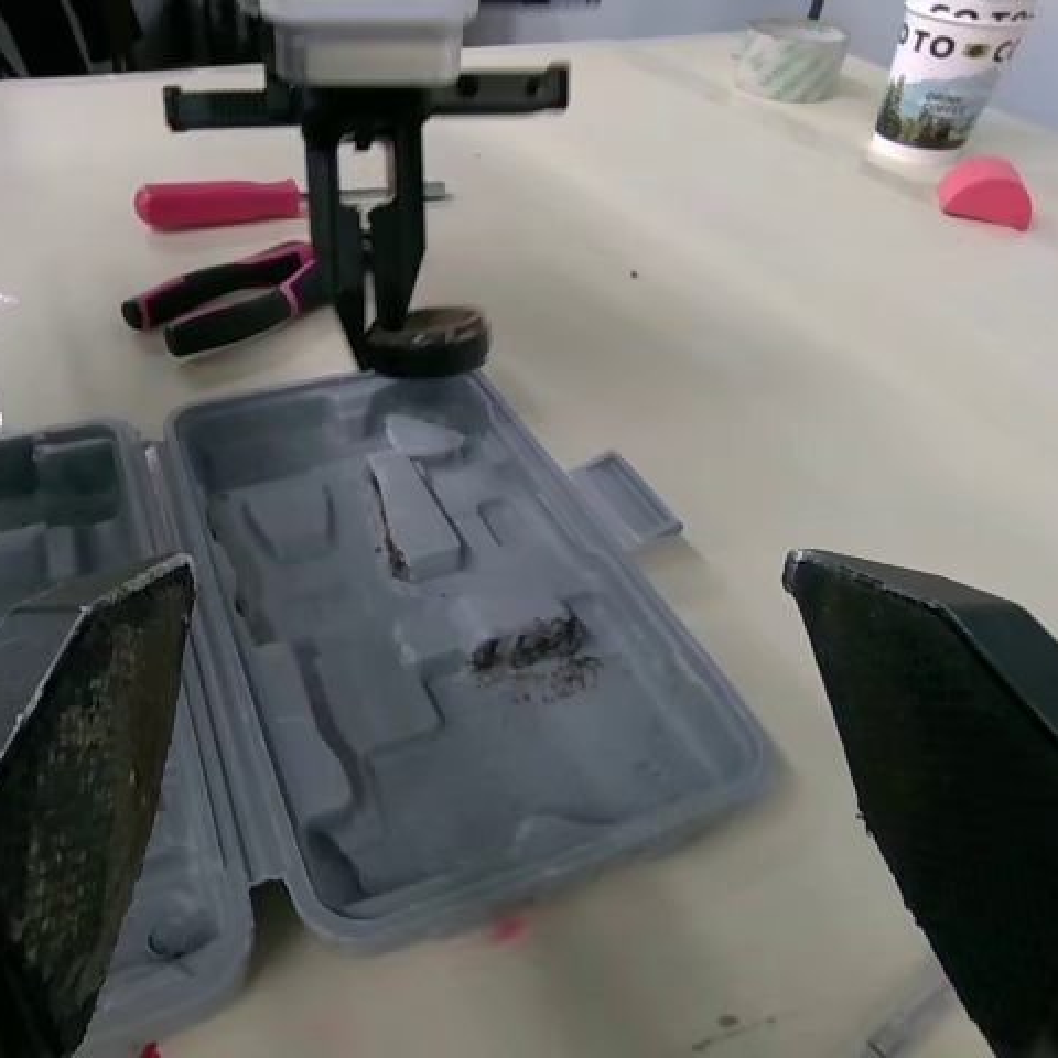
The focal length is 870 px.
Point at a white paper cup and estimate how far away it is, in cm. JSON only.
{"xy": [968, 78], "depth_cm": 50.5}
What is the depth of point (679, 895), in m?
0.192
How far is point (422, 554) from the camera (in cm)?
26.4
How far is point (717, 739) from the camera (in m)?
0.216
